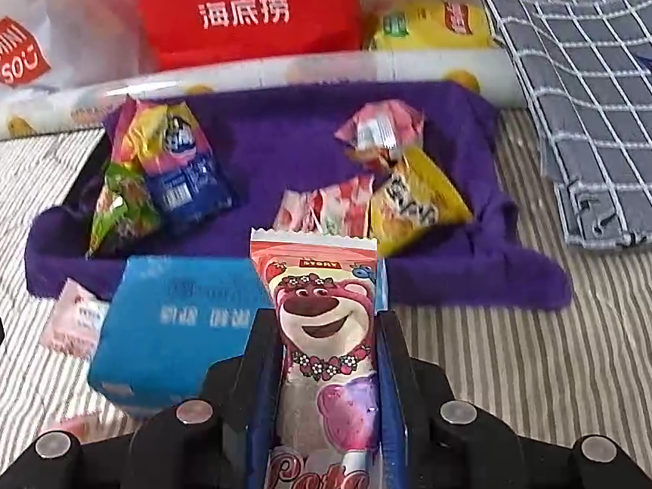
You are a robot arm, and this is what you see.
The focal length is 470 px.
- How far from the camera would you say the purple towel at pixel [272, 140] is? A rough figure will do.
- About 0.41 m.
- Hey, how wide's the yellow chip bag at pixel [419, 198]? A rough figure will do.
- I'd put it at 0.06 m.
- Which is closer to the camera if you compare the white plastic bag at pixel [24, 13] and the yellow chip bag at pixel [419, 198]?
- Should be the yellow chip bag.
